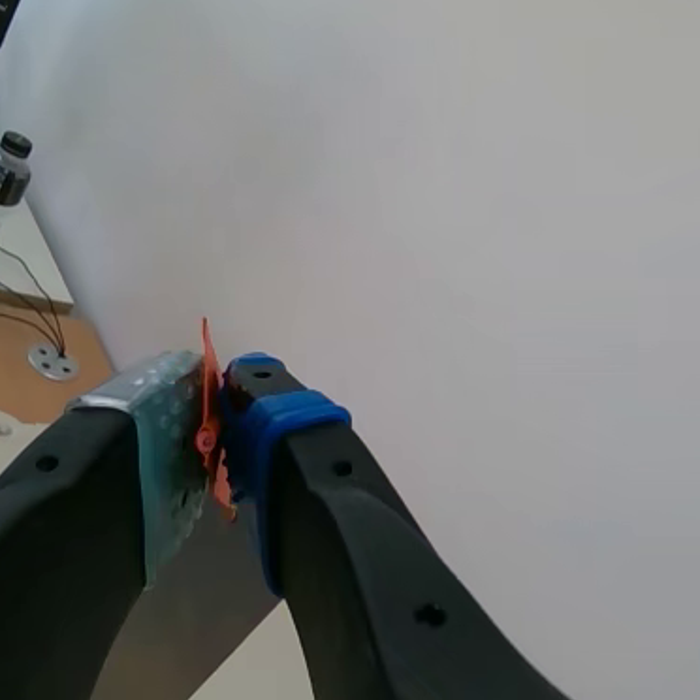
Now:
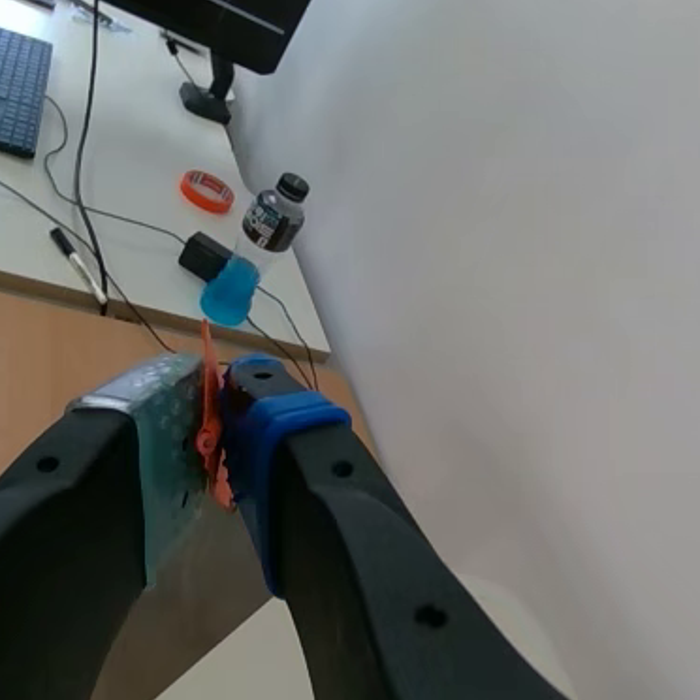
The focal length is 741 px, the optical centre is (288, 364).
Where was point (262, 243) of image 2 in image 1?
out of view
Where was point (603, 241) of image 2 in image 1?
[279, 175]
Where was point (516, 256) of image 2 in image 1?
[218, 196]
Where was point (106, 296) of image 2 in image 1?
out of view
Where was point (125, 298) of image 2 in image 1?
out of view
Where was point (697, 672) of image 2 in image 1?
hidden
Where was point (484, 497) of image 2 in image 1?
hidden
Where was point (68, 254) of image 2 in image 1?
out of view
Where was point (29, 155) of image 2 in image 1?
out of view
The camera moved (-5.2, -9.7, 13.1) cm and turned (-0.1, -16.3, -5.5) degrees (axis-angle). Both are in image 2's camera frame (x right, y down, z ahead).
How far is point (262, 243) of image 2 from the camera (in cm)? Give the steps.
In image 1: out of view, so can't triangulate
Estimated depth ~ 92.7 cm
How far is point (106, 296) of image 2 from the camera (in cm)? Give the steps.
In image 1: out of view, so can't triangulate
Estimated depth ~ 91.7 cm
